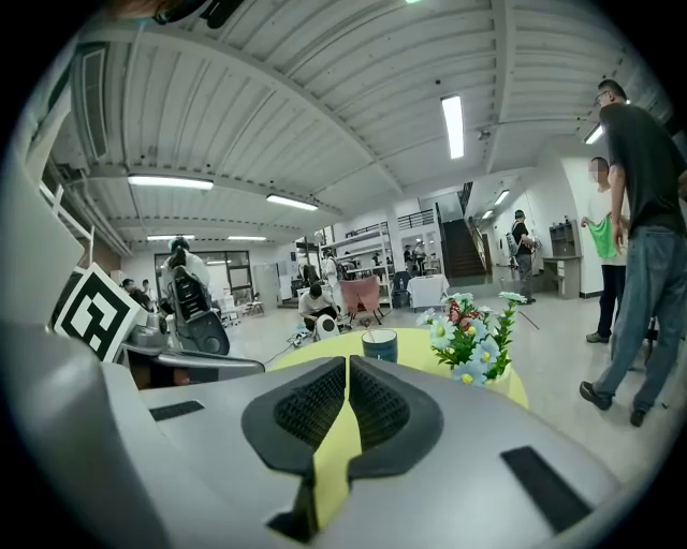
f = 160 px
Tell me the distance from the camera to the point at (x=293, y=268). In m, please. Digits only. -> 6.32
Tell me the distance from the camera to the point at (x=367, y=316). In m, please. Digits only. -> 3.52
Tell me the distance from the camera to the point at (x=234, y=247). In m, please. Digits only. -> 5.63
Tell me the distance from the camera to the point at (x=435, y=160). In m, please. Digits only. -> 2.76
